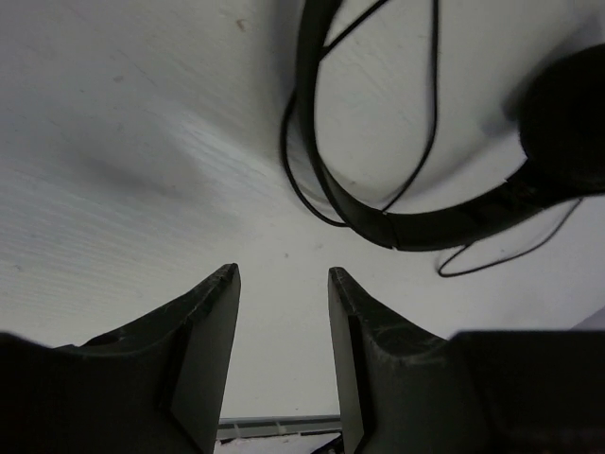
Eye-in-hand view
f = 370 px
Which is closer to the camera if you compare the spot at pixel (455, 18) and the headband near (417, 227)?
Should be the spot at pixel (455, 18).
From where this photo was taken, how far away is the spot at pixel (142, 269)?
The spot at pixel (142, 269) sits about 18 cm away.
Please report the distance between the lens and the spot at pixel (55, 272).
Somewhere near 16 cm.
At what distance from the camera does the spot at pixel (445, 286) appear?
I'd say 32 cm.
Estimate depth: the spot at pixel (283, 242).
Roughly 20 cm.
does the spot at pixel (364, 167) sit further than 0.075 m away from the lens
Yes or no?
yes
